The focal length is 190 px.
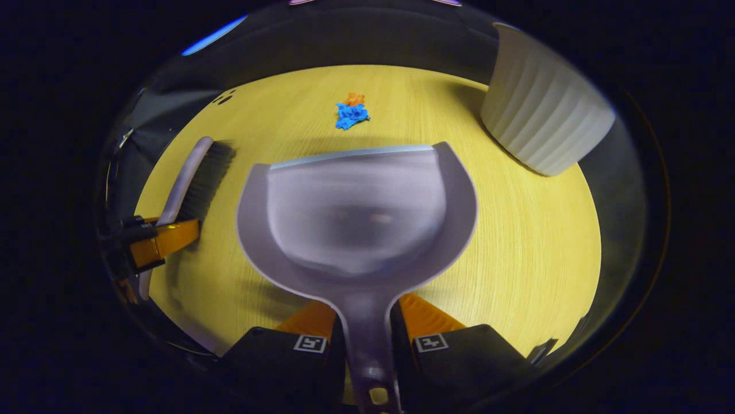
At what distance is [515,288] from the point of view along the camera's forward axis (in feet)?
0.430

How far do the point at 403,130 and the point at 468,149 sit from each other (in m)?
0.090

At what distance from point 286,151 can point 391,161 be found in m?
0.135

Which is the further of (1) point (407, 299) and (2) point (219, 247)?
(2) point (219, 247)

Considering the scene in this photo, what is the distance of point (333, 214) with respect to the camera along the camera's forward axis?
0.547ft

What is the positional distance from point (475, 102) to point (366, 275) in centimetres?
40.3

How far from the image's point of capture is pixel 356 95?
22.7 cm

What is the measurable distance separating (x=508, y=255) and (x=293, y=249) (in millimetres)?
217

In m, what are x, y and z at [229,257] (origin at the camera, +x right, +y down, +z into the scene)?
(-0.153, 0.057, 0.154)

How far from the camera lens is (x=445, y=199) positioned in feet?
0.545

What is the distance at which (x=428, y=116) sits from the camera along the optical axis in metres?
0.233

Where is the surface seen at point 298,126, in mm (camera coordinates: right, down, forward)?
(-103, -140, 229)

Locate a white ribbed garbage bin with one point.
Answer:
[540, 115]

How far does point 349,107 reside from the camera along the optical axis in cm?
21.2

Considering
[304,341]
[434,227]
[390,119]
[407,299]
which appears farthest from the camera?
[390,119]

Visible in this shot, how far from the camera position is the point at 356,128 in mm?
220

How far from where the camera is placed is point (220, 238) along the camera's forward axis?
163mm

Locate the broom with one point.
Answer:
[192,172]

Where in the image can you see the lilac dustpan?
(356, 219)

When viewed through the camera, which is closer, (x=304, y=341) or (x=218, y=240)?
(x=304, y=341)
